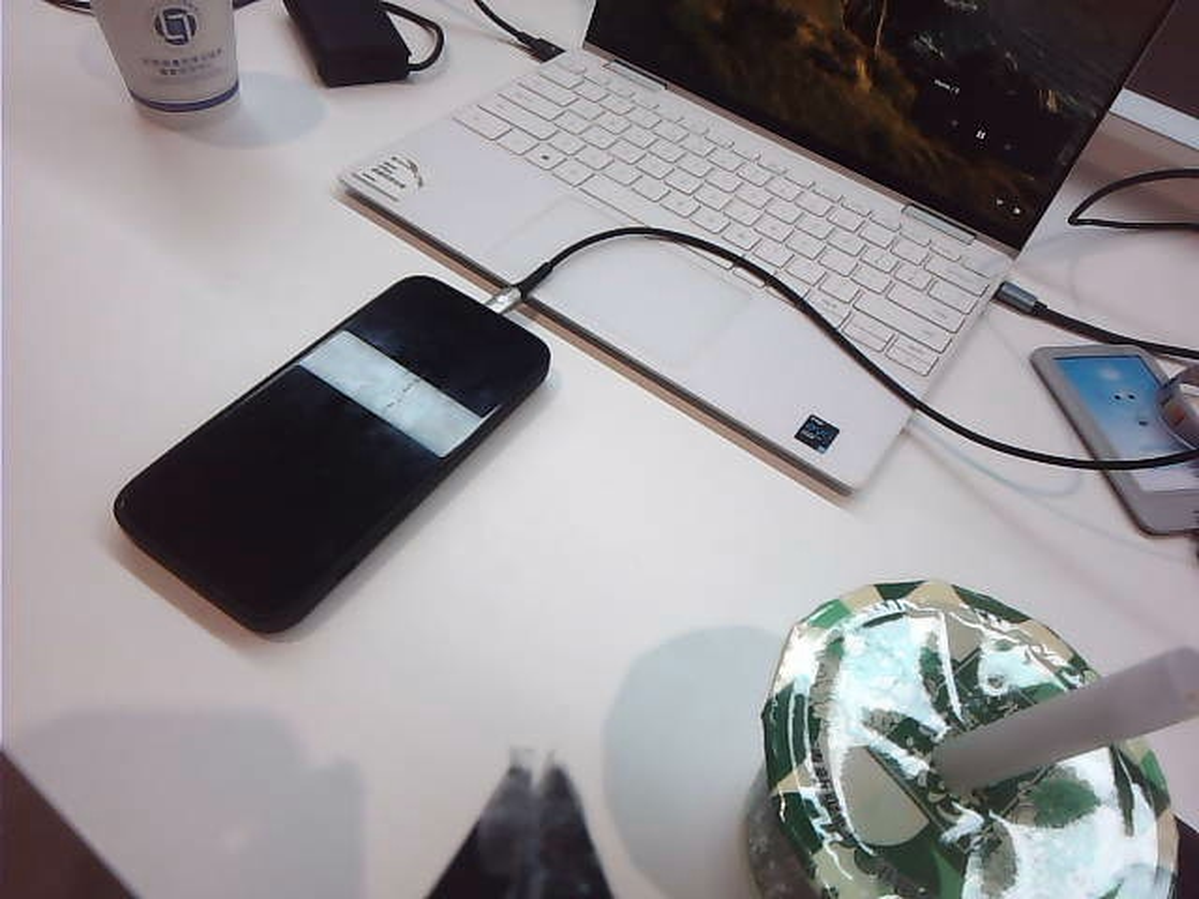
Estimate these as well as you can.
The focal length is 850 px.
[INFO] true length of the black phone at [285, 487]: 163 mm
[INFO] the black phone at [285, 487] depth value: 307 mm
